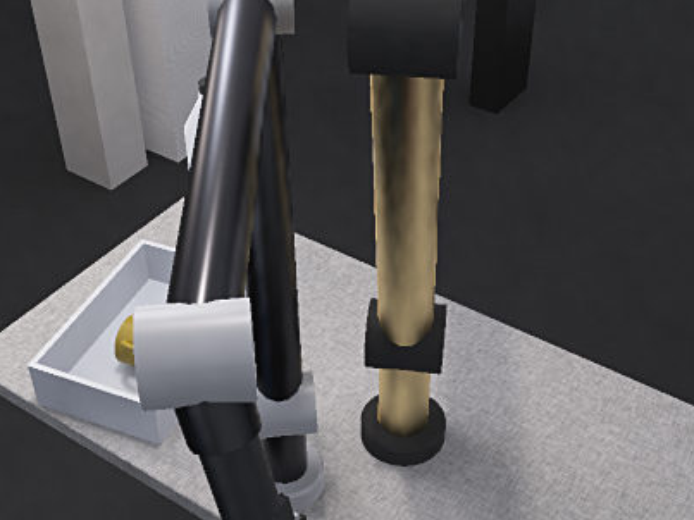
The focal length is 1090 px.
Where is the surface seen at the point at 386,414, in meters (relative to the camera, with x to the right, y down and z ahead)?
(0.051, 0.200, 1.417)

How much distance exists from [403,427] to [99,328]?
19.72 inches

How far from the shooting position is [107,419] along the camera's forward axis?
1.482 meters

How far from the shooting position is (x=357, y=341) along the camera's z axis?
162.0 centimetres

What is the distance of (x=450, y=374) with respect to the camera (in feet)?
5.137

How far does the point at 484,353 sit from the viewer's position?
1598mm

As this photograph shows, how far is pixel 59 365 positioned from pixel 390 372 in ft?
1.626

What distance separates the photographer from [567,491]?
4.599 feet

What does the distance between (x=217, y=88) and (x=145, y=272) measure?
2.637 ft

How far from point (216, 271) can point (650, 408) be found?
2.908 feet

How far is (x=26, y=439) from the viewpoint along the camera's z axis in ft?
8.939

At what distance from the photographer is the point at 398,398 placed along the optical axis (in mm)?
1386

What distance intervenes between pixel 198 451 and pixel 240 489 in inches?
1.74

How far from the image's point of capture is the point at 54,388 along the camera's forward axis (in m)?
1.489

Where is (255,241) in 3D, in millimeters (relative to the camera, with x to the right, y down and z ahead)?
(-99, -20, 1187)

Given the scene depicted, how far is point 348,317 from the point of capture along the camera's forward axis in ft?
5.450

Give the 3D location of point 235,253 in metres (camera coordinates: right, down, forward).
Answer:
(-0.086, -0.005, 0.839)
